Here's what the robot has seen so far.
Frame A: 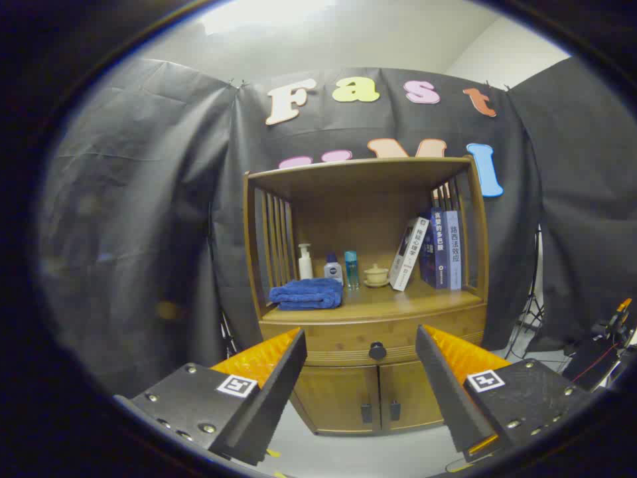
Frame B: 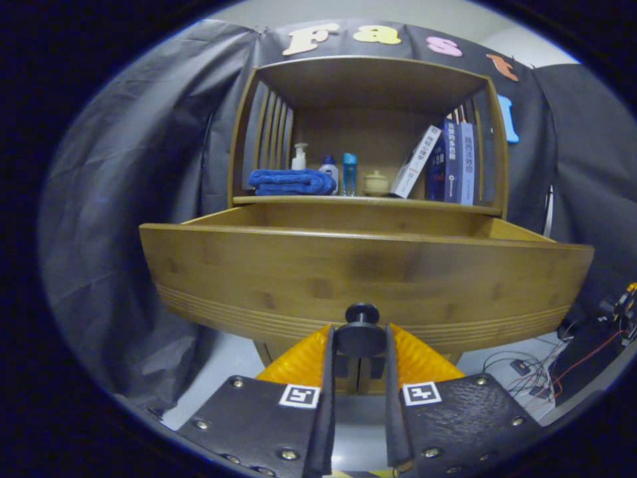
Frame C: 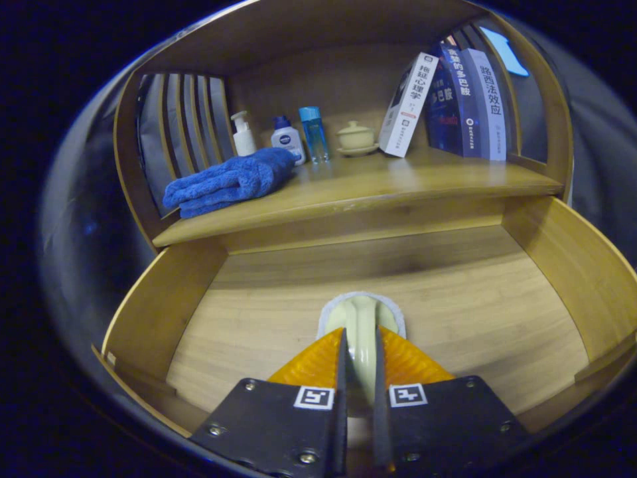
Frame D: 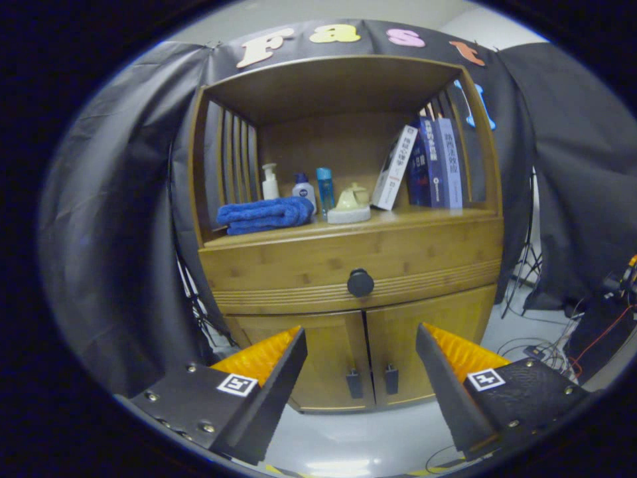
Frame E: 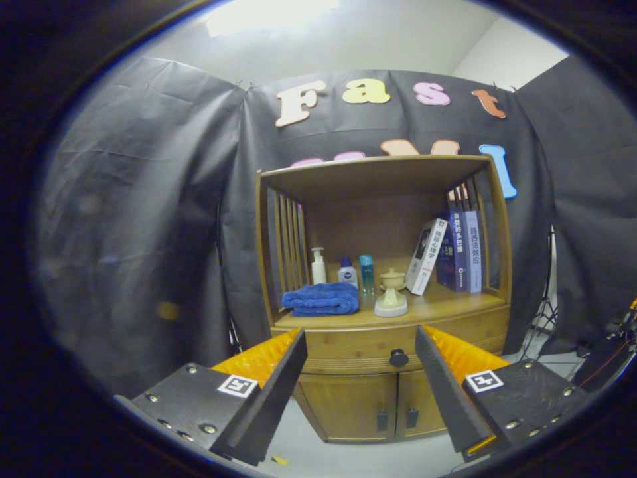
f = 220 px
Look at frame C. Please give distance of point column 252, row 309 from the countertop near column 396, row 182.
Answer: 9.1 inches
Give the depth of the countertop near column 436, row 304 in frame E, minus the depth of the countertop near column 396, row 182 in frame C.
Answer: 9.3 inches
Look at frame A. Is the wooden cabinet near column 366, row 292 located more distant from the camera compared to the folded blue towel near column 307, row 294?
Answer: yes
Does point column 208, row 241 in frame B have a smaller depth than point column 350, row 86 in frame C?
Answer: yes
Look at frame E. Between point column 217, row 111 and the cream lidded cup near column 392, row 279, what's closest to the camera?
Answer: the cream lidded cup near column 392, row 279
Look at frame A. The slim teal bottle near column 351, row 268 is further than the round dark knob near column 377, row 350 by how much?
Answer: 13.5 inches
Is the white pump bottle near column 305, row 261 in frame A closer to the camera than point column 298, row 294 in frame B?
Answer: no
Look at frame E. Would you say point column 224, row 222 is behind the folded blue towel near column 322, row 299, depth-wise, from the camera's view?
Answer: yes
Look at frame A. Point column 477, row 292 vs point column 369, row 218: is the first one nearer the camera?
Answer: yes
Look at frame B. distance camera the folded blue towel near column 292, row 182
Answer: 16.4 inches
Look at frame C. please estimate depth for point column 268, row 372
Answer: 6.5 inches
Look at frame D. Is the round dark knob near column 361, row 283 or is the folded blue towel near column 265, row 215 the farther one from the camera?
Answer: the folded blue towel
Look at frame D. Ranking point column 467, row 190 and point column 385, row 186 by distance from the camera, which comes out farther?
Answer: point column 385, row 186
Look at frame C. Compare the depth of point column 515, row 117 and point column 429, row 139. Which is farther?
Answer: point column 429, row 139
